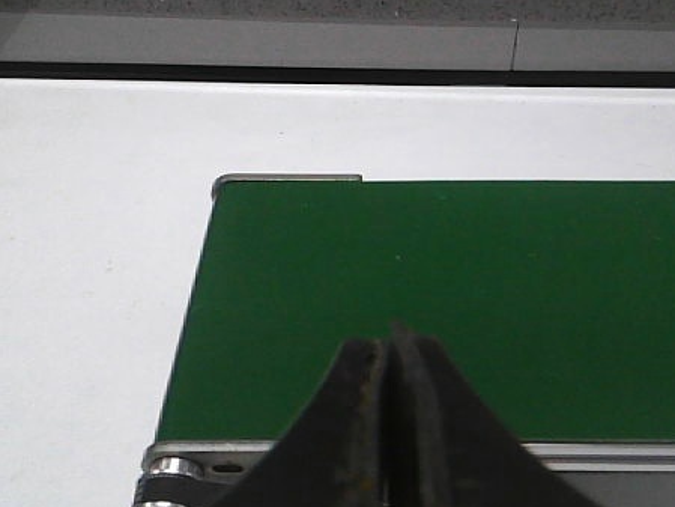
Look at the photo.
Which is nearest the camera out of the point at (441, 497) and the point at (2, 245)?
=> The point at (441, 497).
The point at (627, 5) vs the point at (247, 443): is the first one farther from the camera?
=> Yep.
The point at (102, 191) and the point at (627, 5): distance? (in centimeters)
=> Approx. 38.3 cm.
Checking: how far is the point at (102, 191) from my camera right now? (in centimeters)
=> Approx. 49.8 cm.
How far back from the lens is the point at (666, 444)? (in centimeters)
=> Approx. 28.4 cm.
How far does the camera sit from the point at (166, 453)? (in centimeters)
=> Approx. 29.4 cm.
